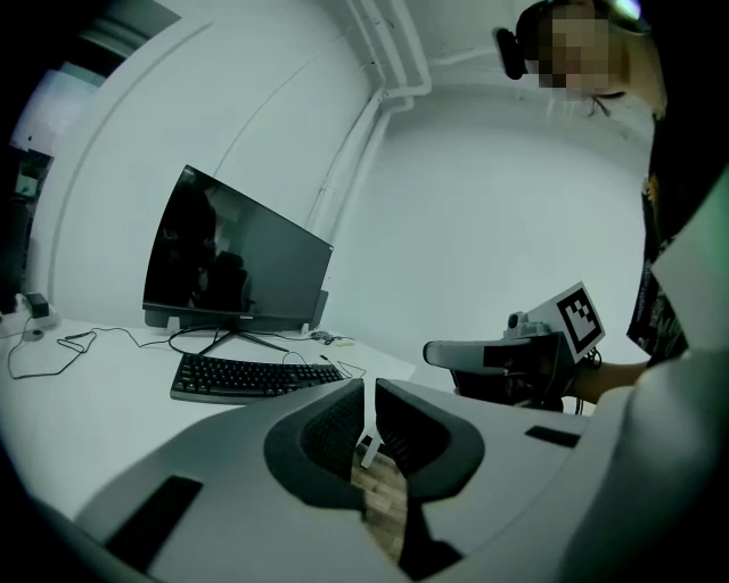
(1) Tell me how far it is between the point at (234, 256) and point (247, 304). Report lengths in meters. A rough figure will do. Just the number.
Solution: 0.16
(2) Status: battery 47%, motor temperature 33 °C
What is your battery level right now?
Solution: My battery is at 47%.
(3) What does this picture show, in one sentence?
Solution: A white desk with a black monitor and keyboard is seen past gripper jaws, with a person holding another device on the right.
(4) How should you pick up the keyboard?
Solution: Grip it by an edge, avoiding the keys.
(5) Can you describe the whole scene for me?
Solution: My gripper jaws are in front of a white desk in a room with pale walls and pipes running up to the ceiling. A switched-off monitor, a black keyboard and some loose cables are on the desk. On the right, a person in dark clothing with something worn on their head is holding a device that has a black-and-white square marker on it.
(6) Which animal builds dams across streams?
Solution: Beavers build dams across streams.
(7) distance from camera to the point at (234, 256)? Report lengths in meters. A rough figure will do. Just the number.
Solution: 0.43
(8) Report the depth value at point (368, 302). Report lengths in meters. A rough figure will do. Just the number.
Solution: 1.11
